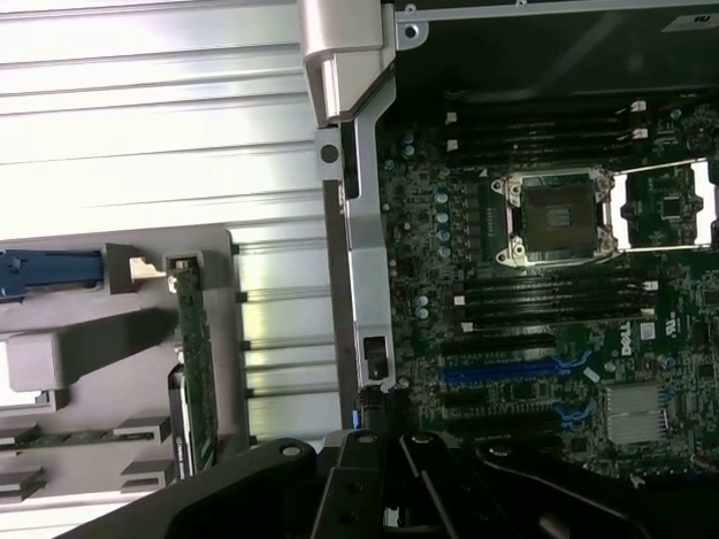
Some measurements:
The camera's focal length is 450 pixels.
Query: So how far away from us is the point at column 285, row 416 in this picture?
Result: Approx. 37.3 cm
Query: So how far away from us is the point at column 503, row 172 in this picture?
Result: Approx. 35.1 cm
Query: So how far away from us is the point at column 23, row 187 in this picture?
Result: Approx. 36.9 cm
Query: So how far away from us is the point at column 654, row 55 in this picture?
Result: Approx. 28.7 cm
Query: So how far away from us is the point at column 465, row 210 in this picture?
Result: Approx. 35.1 cm
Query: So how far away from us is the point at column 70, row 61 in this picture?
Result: Approx. 36.6 cm
